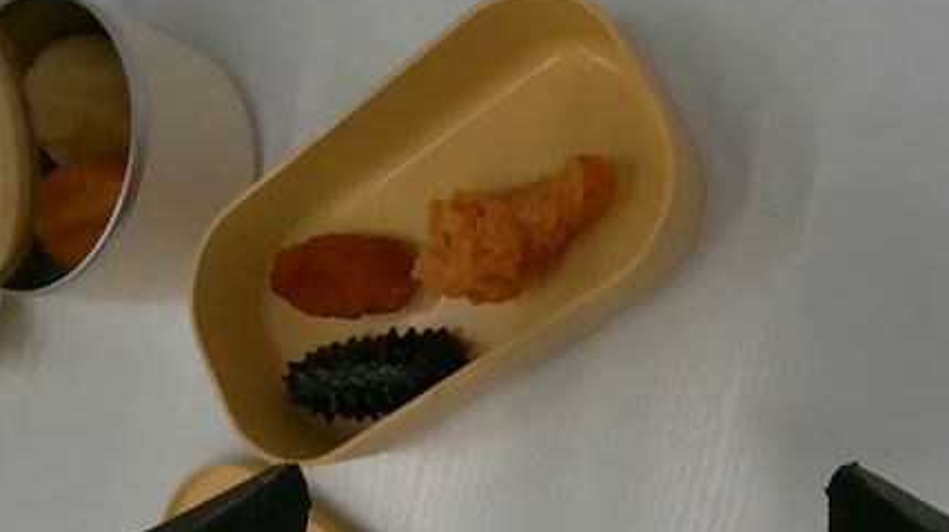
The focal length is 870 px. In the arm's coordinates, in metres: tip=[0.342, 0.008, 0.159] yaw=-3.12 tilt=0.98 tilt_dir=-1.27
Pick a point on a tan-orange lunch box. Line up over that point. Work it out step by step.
Tan-orange lunch box: at (517, 83)
Where the gripper would land: (734, 449)
Error right in the image ≈ -0.076 m
Error up in the image ≈ 0.128 m
Image right, in the arm's axes = (cos(yaw), sin(yaw)) = (cos(-3.12), sin(-3.12)) = (-1.000, -0.022)
Image up, in the arm's axes = (-sin(yaw), cos(yaw)) = (0.022, -1.000)
Move = error right · image right + error up · image up = -0.076 · (-1.000, -0.022) + 0.128 · (0.022, -1.000) = (0.079, -0.126) m
Target = tip + move = (0.342, 0.008) + (0.079, -0.126) = (0.421, -0.118) m
Length of the move = √(0.079² + (-0.126)²) = 0.149 m
Lined up before the move (within 0.02 m)? 0.149 ≥ 0.02, so no
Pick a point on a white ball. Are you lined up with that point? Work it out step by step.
White ball: at (78, 96)
Where the gripper would land: (734, 449)
Error right in the image ≈ -0.250 m
Error up in the image ≈ 0.133 m
Image right, in the arm's axes = (cos(yaw), sin(yaw)) = (cos(-3.12), sin(-3.12)) = (-1.000, -0.022)
Image up, in the arm's axes = (-sin(yaw), cos(yaw)) = (0.022, -1.000)
Move = error right · image right + error up · image up = -0.250 · (-1.000, -0.022) + 0.133 · (0.022, -1.000) = (0.253, -0.128) m
Target = tip + move = (0.342, 0.008) + (0.253, -0.128) = (0.595, -0.120) m
Length of the move = √(0.253² + (-0.128)²) = 0.284 m
Lined up (within 0.02 m)? 0.284 ≥ 0.02, so no
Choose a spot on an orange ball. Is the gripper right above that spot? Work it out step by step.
Orange ball: at (78, 207)
Where the gripper would land: (734, 449)
Error right in the image ≈ -0.248 m
Error up in the image ≈ 0.089 m
Image right, in the arm's axes = (cos(yaw), sin(yaw)) = (cos(-3.12), sin(-3.12)) = (-1.000, -0.022)
Image up, in the arm's axes = (-sin(yaw), cos(yaw)) = (0.022, -1.000)
Move = error right · image right + error up · image up = -0.248 · (-1.000, -0.022) + 0.089 · (0.022, -1.000) = (0.250, -0.084) m
Target = tip + move = (0.342, 0.008) + (0.250, -0.084) = (0.592, -0.076) m
Length of the move = √(0.250² + (-0.084)²) = 0.264 m
Lined up (within 0.02 m)? 0.264 ≥ 0.02, so no
